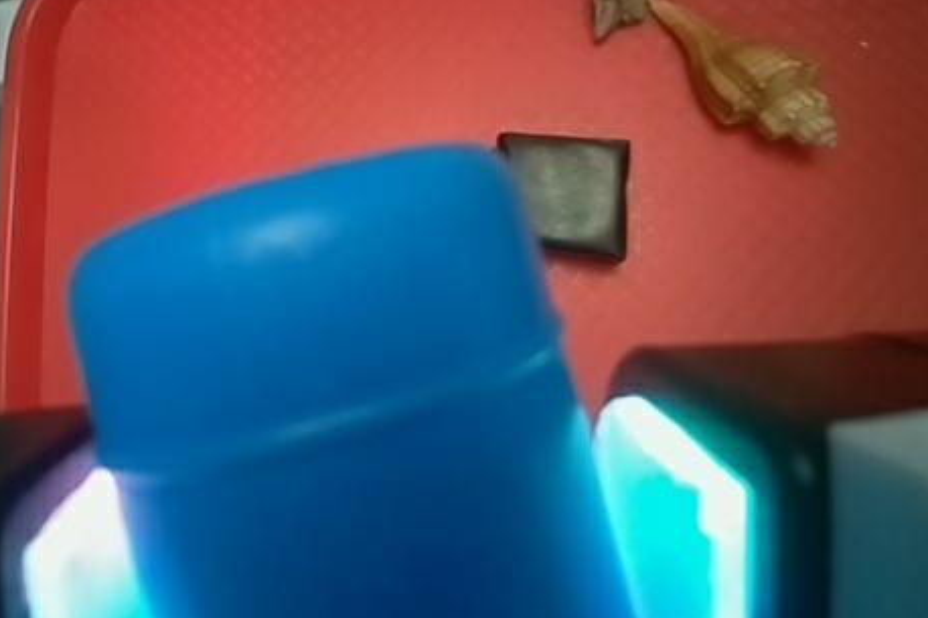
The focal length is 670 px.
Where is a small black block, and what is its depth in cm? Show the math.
Pixel: (570, 179)
Endpoints: (558, 249), (564, 136)
Apparent span = √((564 − 558)² + (249 − 136)²) = 113 px
Physical span ≈ 4.3 cm
Distance from the camera = focal length × physical span / apparent span = 670 × 4.3 / 113 = 25.5 cm
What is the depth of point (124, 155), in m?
0.304
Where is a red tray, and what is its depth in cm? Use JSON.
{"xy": [201, 51], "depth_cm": 30.7}
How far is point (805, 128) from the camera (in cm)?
24.0
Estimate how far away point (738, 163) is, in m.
0.256
